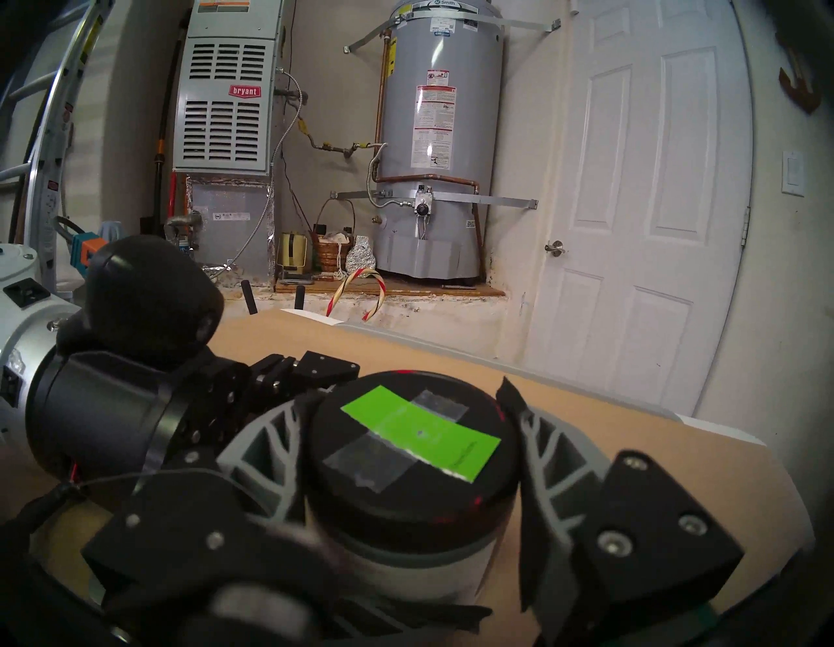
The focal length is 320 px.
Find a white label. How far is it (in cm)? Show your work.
Location: (435, 99)
Edges: (430, 168), (436, 86)
Size in the image = √((436 - 430)² + (168 - 86)²) = 82 px
Real size ≈ 38.9 cm
Depth = focal length × real size / size in the image = 320 × 38.9 / 82 = 151.8 cm
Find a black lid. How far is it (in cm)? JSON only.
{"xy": [430, 511], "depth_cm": 7.4}
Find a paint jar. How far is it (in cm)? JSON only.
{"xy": [412, 455], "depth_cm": 8.8}
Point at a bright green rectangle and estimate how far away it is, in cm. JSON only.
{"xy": [453, 448], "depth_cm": 9.1}
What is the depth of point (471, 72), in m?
1.384
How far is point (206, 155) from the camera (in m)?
1.053
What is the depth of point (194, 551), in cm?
4.7
